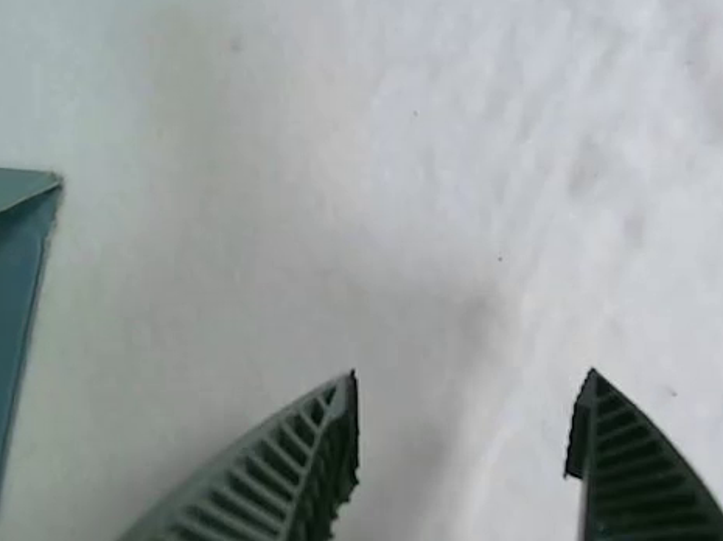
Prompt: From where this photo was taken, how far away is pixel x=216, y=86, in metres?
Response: About 0.164 m

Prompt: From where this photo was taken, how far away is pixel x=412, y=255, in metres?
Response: About 0.151 m

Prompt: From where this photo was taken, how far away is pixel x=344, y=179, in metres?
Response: About 0.156 m

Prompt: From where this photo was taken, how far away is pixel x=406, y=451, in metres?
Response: About 0.148 m

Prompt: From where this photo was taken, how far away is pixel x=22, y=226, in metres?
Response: About 0.166 m

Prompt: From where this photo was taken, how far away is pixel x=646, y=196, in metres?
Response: About 0.142 m

